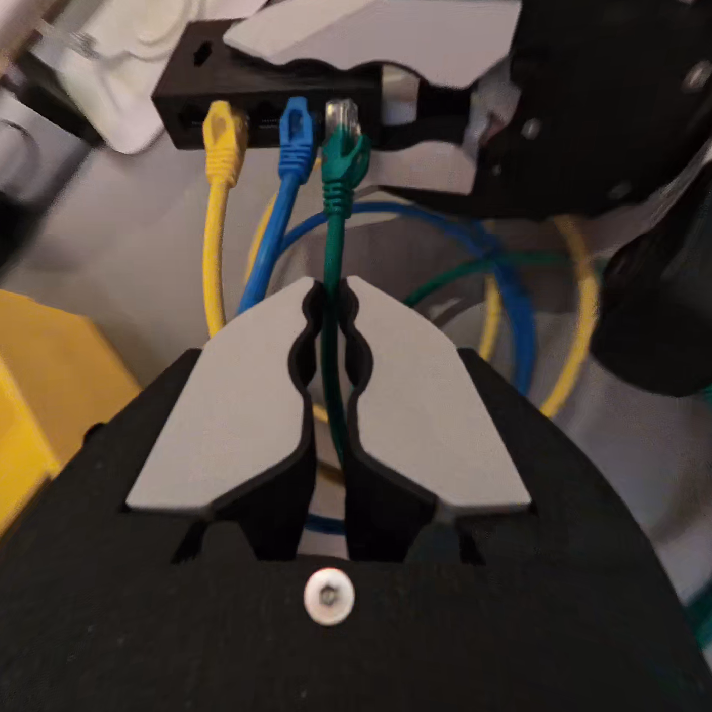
> What's the z-distance of the point at <594, 297> from the camera in millimeters? Answer in JSON.
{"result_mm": 199}
> Identify whichever of the point at <546, 129> and the point at <697, 677> lies farther from the camera. Answer in JSON.
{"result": "point at <546, 129>"}
> Say whether the point at <487, 236> sits closer to the lens than the point at <192, 95> does. Answer in JSON.
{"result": false}
